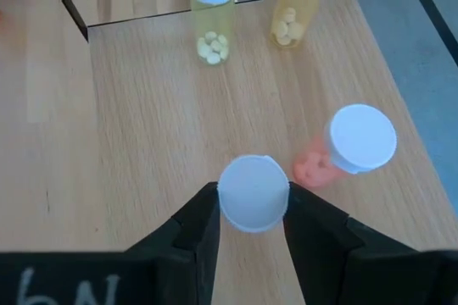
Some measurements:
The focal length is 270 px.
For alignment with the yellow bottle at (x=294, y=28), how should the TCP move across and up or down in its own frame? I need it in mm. 35 millimeters right, then 69 millimeters up
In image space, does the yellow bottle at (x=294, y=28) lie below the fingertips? No
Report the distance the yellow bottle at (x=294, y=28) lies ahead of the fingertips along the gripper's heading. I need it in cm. Approx. 9.5 centimeters
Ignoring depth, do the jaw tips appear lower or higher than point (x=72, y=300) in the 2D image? Higher
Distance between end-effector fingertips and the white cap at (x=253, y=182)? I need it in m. Approx. 0.015 meters
